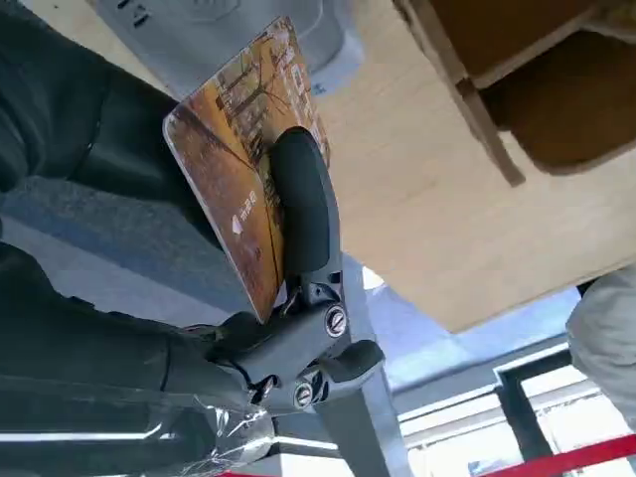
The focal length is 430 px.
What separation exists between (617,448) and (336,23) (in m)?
1.465

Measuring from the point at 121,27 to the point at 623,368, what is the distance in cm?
93.9

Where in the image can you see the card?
(244,159)

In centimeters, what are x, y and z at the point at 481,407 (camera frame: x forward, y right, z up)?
(367.8, 138.8, -144.5)

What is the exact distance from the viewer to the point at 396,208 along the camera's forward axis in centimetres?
33.8

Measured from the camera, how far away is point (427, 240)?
38.5 cm

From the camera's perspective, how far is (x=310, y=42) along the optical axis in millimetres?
188

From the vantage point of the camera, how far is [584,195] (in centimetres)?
37.2

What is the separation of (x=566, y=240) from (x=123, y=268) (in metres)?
1.545

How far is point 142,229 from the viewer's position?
145.4 cm

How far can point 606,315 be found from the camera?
0.782 meters

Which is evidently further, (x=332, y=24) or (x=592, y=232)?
(x=592, y=232)

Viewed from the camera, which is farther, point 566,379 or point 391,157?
point 566,379

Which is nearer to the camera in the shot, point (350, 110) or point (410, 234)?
point (350, 110)

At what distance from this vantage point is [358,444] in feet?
3.740

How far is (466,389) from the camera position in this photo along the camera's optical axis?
341.9 cm

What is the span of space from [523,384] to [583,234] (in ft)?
11.721

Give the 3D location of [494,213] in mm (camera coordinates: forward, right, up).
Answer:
(369, 149, 21)
